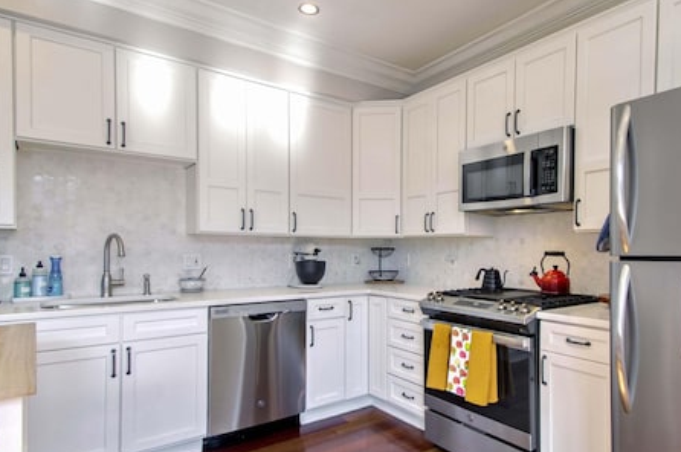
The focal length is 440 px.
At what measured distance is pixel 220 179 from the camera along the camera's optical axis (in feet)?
10.5

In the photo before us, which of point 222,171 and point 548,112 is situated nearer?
point 548,112

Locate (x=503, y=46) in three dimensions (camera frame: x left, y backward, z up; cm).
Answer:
(-119, -315, 130)

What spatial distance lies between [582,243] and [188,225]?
105 inches

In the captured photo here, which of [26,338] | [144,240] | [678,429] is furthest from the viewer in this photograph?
[144,240]

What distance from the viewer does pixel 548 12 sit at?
2.74 metres

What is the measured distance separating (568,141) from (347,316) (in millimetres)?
1938

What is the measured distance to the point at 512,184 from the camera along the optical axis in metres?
2.58

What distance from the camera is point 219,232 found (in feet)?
10.5

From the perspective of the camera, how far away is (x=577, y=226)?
2.24 meters

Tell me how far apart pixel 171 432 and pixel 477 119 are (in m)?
2.71

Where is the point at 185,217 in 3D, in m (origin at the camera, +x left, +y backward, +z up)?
(1.09, -3.35, 0.05)

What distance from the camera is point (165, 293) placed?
3.20 m

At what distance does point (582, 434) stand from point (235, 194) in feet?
8.47

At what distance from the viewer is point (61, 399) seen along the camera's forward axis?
239 cm

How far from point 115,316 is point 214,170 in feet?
3.74

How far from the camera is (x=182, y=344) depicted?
8.91ft

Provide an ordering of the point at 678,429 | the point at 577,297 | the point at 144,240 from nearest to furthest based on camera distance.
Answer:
the point at 678,429, the point at 577,297, the point at 144,240

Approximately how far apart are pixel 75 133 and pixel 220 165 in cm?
82

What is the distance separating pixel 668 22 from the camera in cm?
189

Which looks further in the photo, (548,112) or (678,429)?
(548,112)

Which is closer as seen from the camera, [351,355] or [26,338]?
[26,338]

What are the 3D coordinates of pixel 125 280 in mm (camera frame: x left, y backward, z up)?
(1399, -3125, -369)
